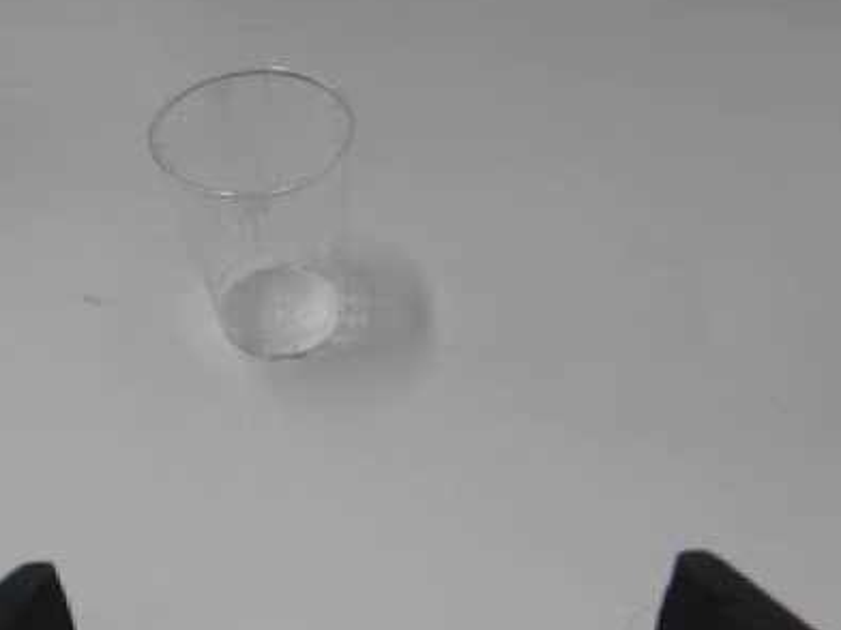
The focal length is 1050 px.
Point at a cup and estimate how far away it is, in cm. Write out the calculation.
Pixel: (249, 144)
Edge pixels: (228, 73), (330, 335)
Size in the image = sqrt((330 - 228)^2 + (335 - 73)^2) = 281 px
Real size: about 10.6 cm
Depth = focal length * real size / size in the image = 1050 * 10.6 / 281 = 39.6 cm
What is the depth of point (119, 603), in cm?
35.8
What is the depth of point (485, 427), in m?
0.395
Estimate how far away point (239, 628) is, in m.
0.350
